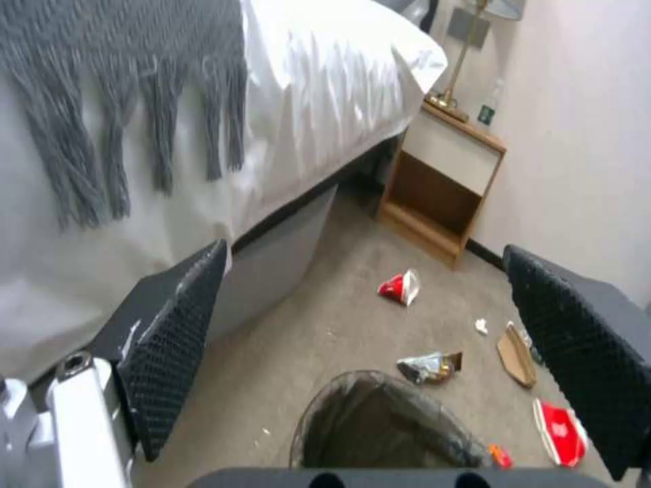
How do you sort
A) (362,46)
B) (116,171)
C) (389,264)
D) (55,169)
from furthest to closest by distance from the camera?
1. (389,264)
2. (362,46)
3. (116,171)
4. (55,169)

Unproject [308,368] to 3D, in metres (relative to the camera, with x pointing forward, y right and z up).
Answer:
(0.744, -0.035, -0.204)

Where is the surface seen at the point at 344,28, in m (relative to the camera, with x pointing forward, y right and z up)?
(0.650, 0.040, 0.323)

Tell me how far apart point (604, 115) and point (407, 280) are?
1027mm

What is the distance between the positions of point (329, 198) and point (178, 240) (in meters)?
0.71

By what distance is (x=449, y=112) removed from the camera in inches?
50.58

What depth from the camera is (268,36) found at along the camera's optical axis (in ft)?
1.31

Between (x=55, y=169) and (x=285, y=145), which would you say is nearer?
(x=55, y=169)

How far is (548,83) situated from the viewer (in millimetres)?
1364

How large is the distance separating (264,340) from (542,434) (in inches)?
29.61

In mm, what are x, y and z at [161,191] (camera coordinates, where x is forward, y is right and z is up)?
(308, -151, 39)

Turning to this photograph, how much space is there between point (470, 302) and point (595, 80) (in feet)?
2.77

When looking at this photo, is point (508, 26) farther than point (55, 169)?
Yes

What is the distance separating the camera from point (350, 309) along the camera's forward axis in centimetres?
95.6

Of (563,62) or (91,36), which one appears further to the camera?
(563,62)

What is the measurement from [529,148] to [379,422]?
1419 mm

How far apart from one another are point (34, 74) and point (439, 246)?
1401 millimetres

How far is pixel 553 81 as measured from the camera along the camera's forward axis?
4.453ft

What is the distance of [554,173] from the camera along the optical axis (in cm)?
143.7

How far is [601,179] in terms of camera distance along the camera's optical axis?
4.533 feet

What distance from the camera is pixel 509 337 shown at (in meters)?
1.12

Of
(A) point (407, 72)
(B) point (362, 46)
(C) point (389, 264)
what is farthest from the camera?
(C) point (389, 264)

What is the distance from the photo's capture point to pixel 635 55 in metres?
1.25
